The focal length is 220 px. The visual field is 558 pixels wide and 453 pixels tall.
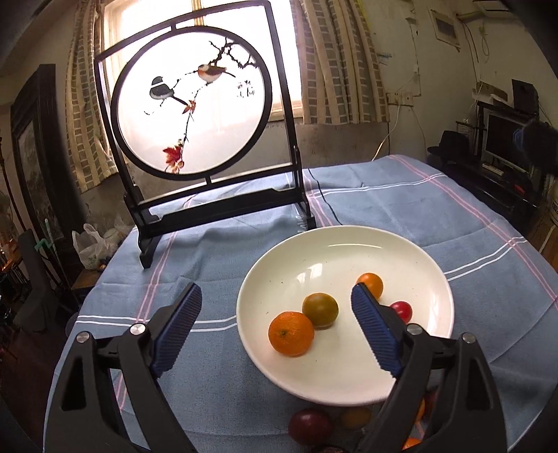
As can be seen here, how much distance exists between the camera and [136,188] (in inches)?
15.28

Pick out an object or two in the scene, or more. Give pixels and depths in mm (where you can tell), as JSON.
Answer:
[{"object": "green-yellow fruit", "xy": [320, 310], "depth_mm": 205}, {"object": "red tomato", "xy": [401, 311]}, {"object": "white plate", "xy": [335, 265], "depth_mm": 296}]

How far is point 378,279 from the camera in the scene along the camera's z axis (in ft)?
0.735

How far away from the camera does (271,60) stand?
29.6 centimetres

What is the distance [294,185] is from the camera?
1.385ft

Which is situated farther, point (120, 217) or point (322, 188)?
point (120, 217)

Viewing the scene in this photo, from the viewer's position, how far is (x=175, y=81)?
27.6cm

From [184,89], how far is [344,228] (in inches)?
14.13

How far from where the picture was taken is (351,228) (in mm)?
319

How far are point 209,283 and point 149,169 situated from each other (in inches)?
9.36

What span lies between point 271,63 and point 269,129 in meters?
0.720

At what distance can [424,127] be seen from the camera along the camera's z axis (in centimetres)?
97.1

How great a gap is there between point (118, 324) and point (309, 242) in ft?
1.102

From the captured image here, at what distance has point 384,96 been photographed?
767mm

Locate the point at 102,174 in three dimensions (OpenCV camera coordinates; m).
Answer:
(-0.850, -0.268, 0.767)

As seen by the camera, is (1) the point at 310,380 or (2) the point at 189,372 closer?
(1) the point at 310,380

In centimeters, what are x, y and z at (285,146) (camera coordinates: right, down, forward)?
(4.9, -42.5, 104.6)

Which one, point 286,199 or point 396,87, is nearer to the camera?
point 286,199
